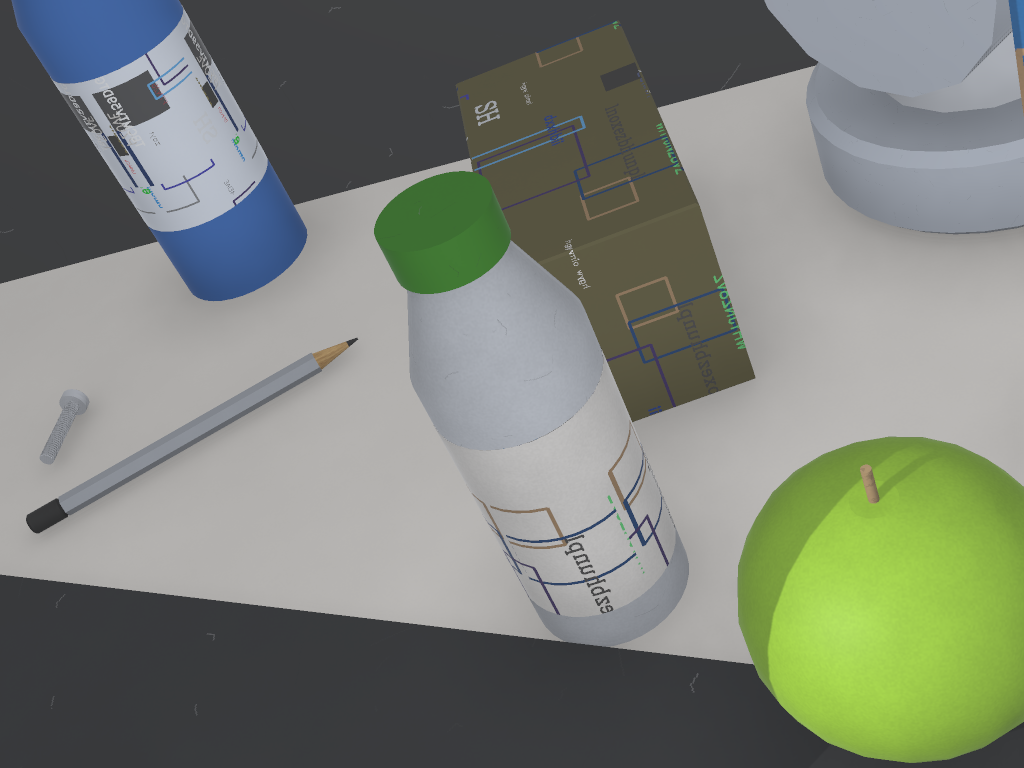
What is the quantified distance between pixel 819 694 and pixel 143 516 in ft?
0.97

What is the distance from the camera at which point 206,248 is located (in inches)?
23.11

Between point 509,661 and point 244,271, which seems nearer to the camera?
point 509,661

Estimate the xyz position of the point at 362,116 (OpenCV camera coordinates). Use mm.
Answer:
(-86, -154, 789)

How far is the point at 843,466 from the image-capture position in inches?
12.49

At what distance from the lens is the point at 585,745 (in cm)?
37.0

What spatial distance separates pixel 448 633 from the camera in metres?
0.42

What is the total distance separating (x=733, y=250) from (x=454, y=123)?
0.32 meters

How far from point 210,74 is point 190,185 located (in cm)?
4.6

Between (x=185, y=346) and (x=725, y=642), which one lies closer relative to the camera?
(x=725, y=642)

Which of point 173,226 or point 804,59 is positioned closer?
point 173,226

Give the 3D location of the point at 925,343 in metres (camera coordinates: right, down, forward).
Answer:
(0.132, -0.013, 0.438)

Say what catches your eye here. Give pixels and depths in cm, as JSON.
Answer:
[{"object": "pencil", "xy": [182, 438], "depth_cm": 53.1}, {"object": "bottle", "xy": [531, 416], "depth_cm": 33.6}]

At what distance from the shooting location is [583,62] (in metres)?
0.49

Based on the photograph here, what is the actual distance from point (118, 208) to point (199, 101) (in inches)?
12.38

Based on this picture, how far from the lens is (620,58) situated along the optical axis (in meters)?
0.48

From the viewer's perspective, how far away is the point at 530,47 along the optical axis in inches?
29.55

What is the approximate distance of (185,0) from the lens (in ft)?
2.45
